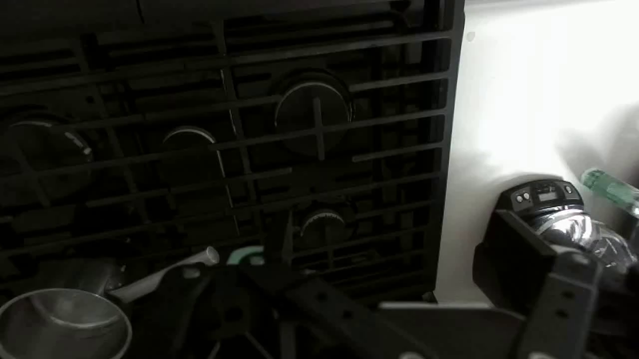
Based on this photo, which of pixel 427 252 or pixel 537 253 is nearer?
pixel 537 253

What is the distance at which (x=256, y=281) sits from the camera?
10.7 cm

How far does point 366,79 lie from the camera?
48.0cm

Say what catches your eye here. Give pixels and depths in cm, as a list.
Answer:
- pot (65,323): 53.7 cm

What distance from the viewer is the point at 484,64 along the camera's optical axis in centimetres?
50.1

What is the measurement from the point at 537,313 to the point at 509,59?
508 mm

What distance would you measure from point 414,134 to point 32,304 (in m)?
0.584

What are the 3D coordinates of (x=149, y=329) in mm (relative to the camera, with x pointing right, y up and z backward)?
(-41, -35, -86)

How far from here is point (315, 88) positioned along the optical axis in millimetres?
449

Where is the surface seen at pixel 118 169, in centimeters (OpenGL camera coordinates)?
(-26.7, 1.5, -48.1)

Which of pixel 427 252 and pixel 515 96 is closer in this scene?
pixel 515 96

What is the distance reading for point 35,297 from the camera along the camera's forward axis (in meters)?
0.505

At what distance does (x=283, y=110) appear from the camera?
46.2 cm

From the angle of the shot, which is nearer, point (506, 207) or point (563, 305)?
point (563, 305)

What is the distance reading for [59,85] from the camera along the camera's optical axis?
416 mm

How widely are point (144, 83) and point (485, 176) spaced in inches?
20.24

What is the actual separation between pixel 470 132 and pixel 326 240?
27.5 centimetres

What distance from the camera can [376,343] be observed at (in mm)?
73
